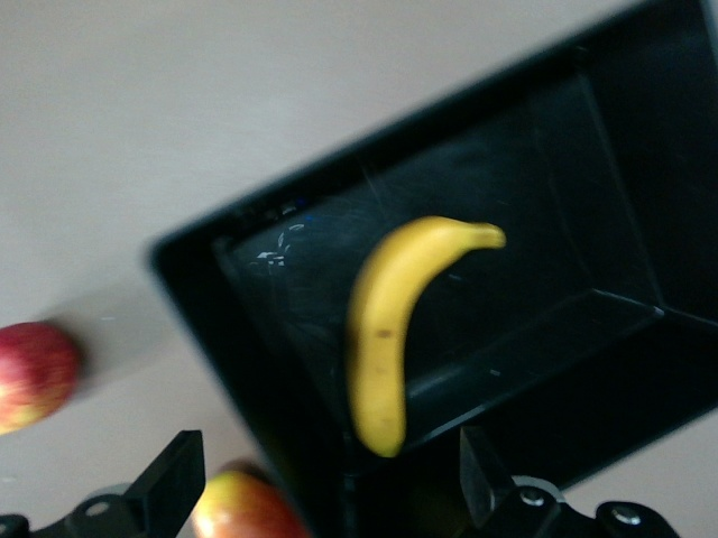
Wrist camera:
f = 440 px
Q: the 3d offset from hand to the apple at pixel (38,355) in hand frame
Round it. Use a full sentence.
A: The arm brings its fingertips to the apple at pixel (38,355) by translating the gripper 18 cm to the left, 0 cm up and 9 cm forward.
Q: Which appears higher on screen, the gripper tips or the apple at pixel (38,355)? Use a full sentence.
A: In the photo, the apple at pixel (38,355) appears higher than the gripper tips.
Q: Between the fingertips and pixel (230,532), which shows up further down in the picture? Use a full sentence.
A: Pixel (230,532) is further down in the picture.
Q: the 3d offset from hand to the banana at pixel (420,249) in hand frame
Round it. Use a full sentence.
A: The arm brings its fingertips to the banana by translating the gripper 5 cm to the right, 7 cm up and 14 cm forward.
